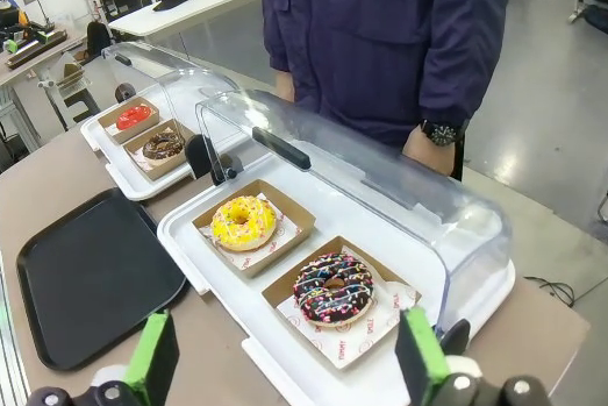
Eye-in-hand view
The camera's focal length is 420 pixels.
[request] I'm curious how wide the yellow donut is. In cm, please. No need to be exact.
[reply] 9
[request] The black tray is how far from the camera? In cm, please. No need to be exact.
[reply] 63
